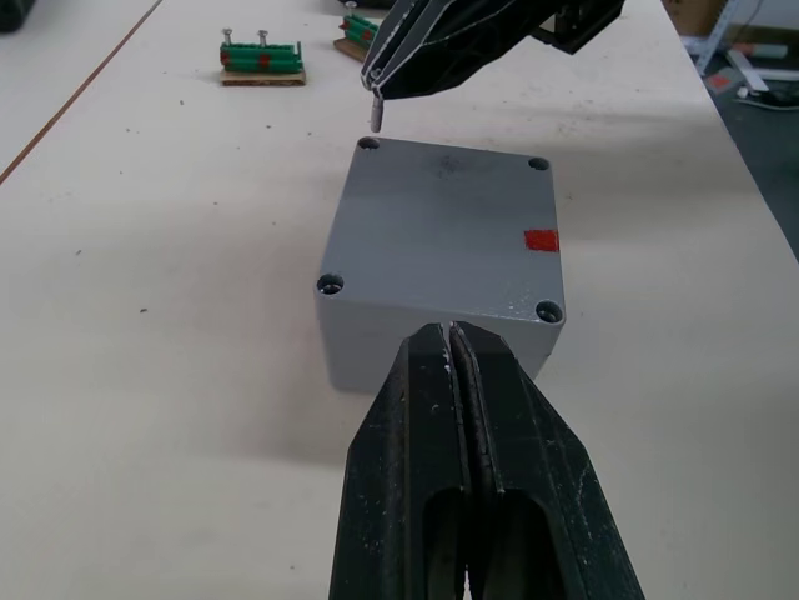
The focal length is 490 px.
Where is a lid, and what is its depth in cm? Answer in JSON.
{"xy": [447, 231], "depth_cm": 15.3}
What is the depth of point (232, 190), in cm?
23.2
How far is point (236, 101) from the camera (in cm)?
27.7
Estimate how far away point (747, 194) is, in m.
0.252
